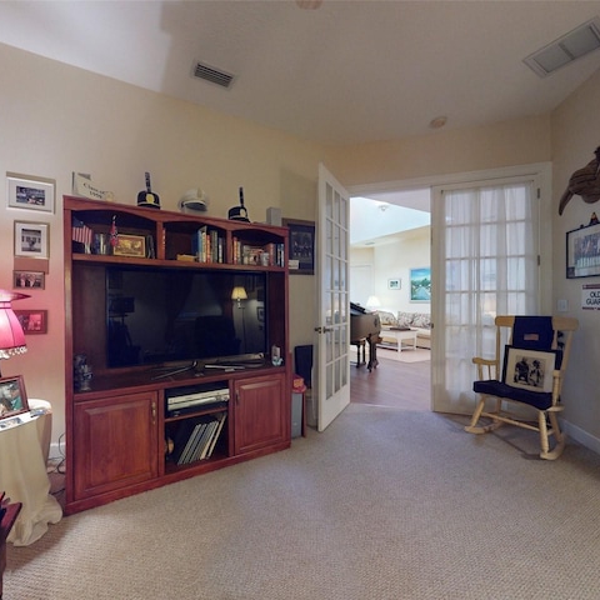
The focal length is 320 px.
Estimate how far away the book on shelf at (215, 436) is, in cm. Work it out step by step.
Opposite edges: (221, 412), (205, 459)
Actual size ≈ 35.7 cm
Apparent size = √((221 − 205)² + (459 − 412)²) = 50 px
Distance = focal length × actual size ÷ apparent size = 320 × 35.7 ÷ 50 = 228.5 cm
